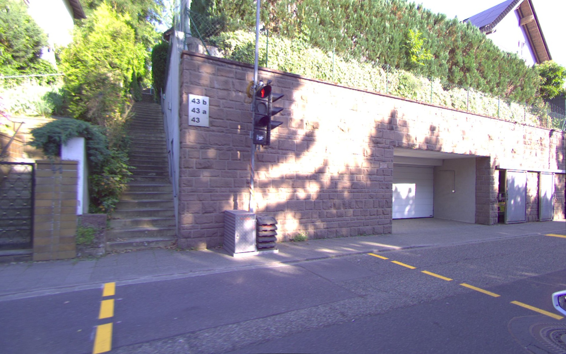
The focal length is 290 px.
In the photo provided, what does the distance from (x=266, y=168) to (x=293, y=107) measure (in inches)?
63.3

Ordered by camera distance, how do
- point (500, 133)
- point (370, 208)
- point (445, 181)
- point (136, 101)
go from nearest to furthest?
point (370, 208) → point (500, 133) → point (445, 181) → point (136, 101)

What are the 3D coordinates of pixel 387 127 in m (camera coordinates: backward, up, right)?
(-8.45, 1.45, 2.97)

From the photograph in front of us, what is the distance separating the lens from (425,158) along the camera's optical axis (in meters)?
12.2

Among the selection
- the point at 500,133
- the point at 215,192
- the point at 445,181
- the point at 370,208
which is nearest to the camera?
the point at 215,192

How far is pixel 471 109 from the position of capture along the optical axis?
1181 cm

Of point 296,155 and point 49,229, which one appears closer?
point 49,229

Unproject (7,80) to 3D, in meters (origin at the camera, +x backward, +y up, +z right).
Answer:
(-10.29, 3.35, -9.84)

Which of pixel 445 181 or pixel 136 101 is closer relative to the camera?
pixel 445 181

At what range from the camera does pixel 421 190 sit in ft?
41.8

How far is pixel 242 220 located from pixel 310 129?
292 cm

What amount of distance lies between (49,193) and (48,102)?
6382 millimetres

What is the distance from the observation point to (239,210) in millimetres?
6069

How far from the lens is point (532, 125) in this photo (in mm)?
12325

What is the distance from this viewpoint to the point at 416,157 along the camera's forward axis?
11999 mm

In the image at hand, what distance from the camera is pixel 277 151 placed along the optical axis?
6805 millimetres

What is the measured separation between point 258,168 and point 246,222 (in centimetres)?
144

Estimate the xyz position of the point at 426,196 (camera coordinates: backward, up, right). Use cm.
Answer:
(-1291, -73, 628)

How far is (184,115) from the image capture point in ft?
19.1

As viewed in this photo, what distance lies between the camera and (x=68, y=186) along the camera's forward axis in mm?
5038

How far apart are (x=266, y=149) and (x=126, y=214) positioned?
3417 millimetres

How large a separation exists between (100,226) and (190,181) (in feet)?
5.75

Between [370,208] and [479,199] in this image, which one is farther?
[479,199]
